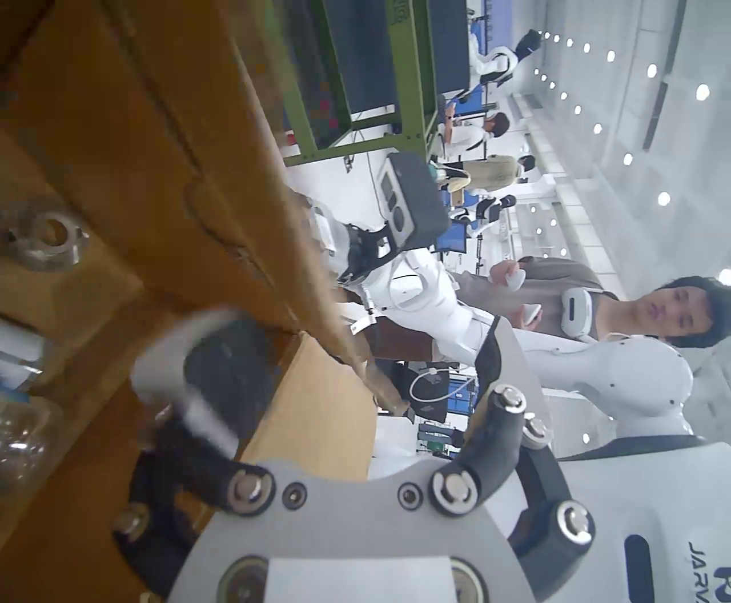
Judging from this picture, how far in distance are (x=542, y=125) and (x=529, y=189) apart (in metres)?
1.86

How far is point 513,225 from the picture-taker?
5566 millimetres

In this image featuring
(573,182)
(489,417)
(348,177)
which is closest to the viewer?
(489,417)

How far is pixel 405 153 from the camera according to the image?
0.645 ft

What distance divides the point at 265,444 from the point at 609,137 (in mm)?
6915

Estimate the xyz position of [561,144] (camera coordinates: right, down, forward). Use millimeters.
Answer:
(4502, -3484, 5625)

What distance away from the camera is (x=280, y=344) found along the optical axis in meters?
0.23

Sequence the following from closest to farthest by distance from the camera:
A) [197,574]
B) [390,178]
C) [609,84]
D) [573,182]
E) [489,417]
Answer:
1. [197,574]
2. [489,417]
3. [390,178]
4. [609,84]
5. [573,182]

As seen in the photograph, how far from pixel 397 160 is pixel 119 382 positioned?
29.4 cm

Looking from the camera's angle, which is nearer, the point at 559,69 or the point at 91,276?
the point at 91,276

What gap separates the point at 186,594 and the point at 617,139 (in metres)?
6.73

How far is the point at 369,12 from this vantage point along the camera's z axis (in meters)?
0.81

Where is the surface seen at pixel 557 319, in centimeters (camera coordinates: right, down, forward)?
(68.9, 5.0, 90.5)

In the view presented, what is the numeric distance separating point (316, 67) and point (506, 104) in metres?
7.86

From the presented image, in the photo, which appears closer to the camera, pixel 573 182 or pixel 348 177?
pixel 348 177

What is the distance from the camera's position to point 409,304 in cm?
38.7

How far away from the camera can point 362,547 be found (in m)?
0.05

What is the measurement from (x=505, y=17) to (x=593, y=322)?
6353mm

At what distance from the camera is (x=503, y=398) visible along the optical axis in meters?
0.08

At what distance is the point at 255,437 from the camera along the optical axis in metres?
0.18

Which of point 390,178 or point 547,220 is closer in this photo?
point 390,178

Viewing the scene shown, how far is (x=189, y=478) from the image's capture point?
60mm

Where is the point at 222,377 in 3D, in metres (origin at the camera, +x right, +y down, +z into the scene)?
(-0.045, 0.025, 0.091)
